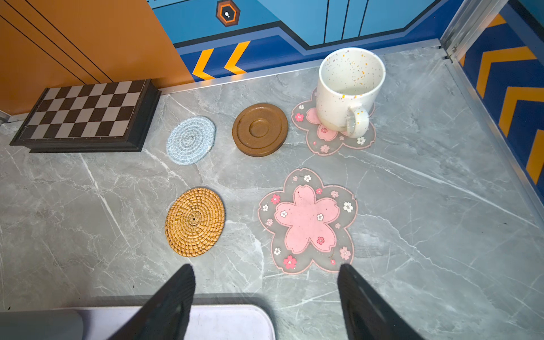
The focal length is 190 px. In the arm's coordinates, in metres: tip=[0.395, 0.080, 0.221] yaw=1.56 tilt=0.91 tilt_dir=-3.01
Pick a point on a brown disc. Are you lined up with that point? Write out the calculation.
Brown disc: at (260, 129)
Spot straight below the gripper: (292, 266)
Error right in the image ≈ -0.050 m
Error up in the image ≈ 0.223 m
Image right, in the arm's axes = (cos(yaw), sin(yaw)) = (cos(1.56), sin(1.56)) = (0.011, 1.000)
Image up, in the arm's axes = (-sin(yaw), cos(yaw)) = (-1.000, 0.011)
Move = error right · image right + error up · image up = -0.050 · (0.011, 1.000) + 0.223 · (-1.000, 0.011) = (-0.224, -0.048) m
New position = tip + move = (0.395, 0.080) + (-0.224, -0.048) = (0.171, 0.032) m
Distance to move = √((-0.224)² + (-0.048)²) = 0.229 m
Lined up (within 0.02 m)? 0.229 ≥ 0.02, so no
